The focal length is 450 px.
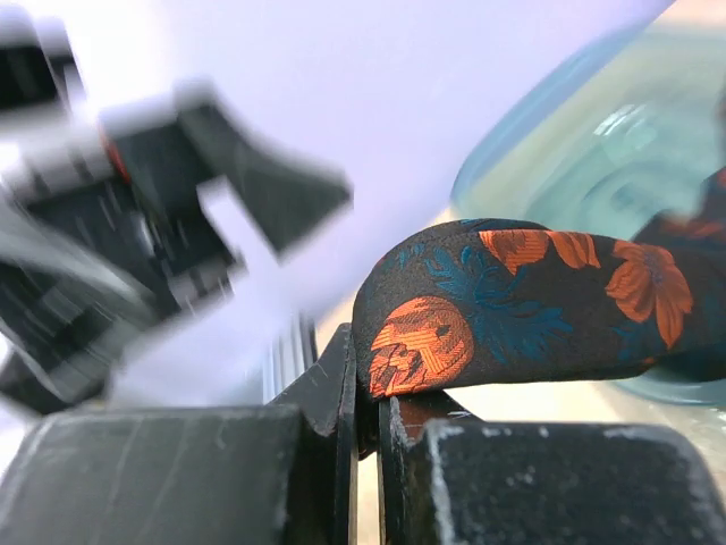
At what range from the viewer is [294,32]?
49.0 centimetres

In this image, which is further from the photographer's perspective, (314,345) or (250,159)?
(314,345)

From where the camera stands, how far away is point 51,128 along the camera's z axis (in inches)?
8.79

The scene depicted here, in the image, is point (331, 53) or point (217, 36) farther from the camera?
point (331, 53)

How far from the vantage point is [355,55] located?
515 millimetres

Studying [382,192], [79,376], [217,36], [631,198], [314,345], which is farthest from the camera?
[314,345]

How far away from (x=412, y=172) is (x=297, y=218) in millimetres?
422

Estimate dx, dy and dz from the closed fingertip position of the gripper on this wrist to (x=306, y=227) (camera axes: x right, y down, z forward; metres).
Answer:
(-0.030, -0.043, 0.064)

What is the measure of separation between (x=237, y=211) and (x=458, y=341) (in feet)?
1.812

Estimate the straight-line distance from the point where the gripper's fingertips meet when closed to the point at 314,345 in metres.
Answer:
0.542

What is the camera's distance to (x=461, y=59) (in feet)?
1.768

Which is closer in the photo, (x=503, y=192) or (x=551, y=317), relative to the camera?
(x=551, y=317)

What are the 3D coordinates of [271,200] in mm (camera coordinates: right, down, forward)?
(-49, -39, 218)

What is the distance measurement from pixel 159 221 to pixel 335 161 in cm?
38.4

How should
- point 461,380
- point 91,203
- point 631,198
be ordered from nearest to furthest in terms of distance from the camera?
point 461,380
point 91,203
point 631,198

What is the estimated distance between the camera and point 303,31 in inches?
19.33

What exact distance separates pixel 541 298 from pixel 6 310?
0.191 meters

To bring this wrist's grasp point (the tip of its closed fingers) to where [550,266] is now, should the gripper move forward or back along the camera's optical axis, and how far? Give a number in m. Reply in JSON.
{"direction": "back", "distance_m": 0.050}

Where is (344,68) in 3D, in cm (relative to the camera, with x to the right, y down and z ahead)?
(-3.3, -24.7, 52.1)

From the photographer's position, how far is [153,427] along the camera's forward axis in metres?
0.033

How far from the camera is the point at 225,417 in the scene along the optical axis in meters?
0.033

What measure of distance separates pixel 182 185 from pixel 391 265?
168mm

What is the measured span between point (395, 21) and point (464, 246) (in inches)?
19.55

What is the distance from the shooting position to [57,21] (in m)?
0.436

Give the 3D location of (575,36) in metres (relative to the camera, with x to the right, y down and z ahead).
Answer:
(0.253, -0.302, 0.549)

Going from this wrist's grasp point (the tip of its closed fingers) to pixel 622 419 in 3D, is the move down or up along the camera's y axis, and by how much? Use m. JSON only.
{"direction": "down", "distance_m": 0.086}

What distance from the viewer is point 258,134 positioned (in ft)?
1.788
